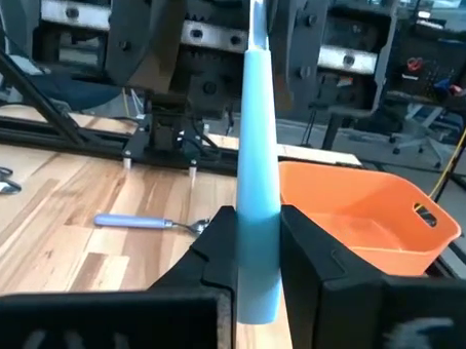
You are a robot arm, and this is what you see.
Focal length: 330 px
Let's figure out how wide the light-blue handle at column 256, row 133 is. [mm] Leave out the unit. 13
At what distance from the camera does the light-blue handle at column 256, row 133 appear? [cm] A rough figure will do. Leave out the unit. 10
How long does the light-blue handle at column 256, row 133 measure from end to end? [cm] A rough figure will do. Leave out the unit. 8
